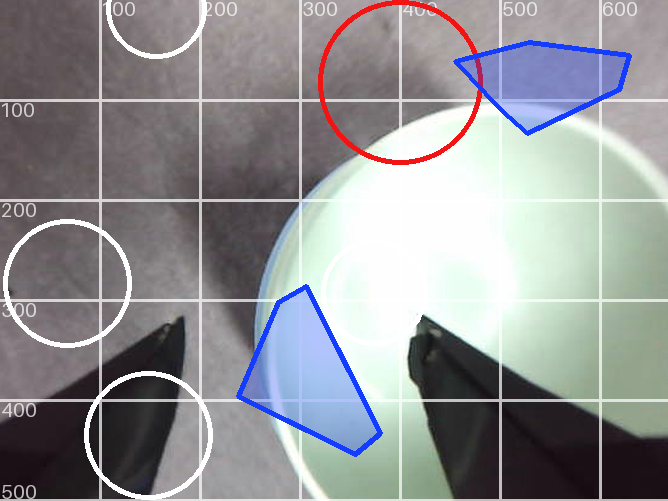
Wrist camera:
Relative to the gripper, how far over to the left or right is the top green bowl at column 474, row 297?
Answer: 7.8 cm right
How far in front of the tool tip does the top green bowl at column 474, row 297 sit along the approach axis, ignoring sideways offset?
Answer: 10.6 cm
